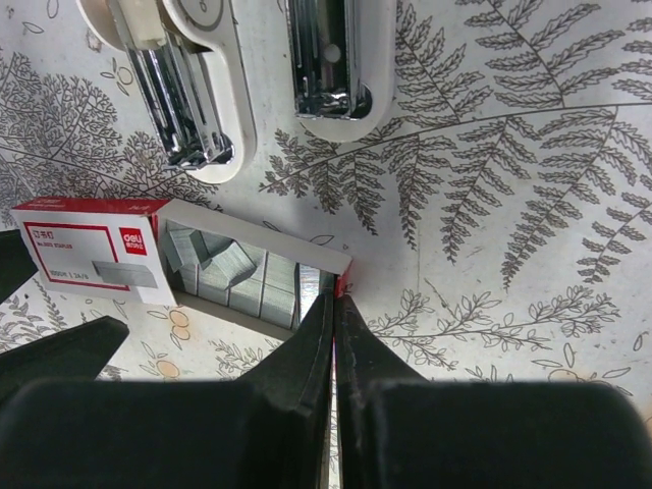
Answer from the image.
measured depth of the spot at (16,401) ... 3.4 cm.
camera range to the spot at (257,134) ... 13.7 cm.
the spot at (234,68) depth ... 12.3 cm.
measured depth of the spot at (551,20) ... 9.8 cm.
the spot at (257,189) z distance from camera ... 14.6 cm.
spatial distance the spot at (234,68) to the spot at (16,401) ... 10.8 cm.
